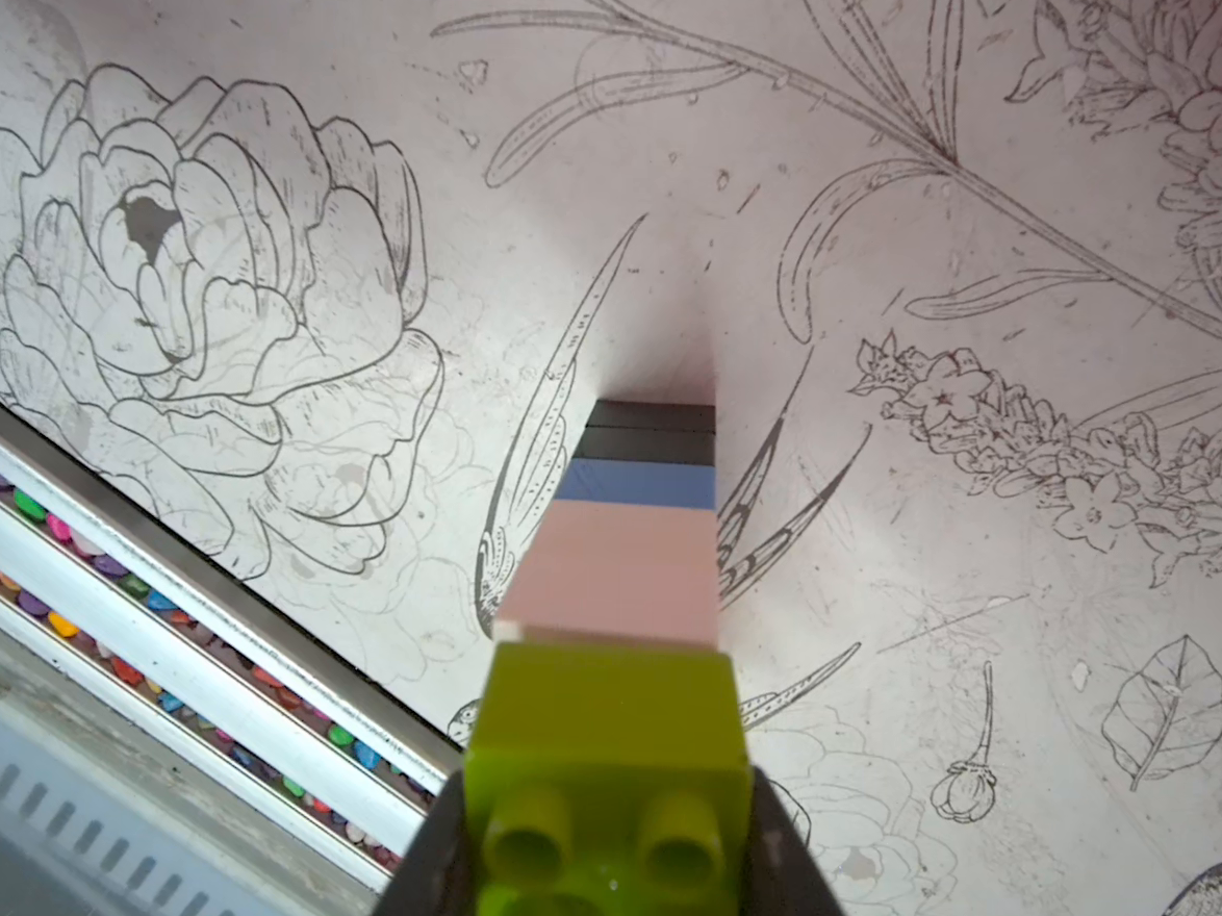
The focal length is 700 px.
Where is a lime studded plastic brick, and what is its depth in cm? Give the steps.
Pixel: (610, 772)
Edge pixels: (468, 814), (745, 834)
Apparent span = sqrt((745 - 468)^2 + (834 - 814)^2) = 278 px
Actual span: about 2.9 cm
Depth = focal length * actual span / apparent span = 700 * 2.9 / 278 = 7.3 cm
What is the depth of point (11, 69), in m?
0.175
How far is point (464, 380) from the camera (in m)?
0.189
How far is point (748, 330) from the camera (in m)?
0.179
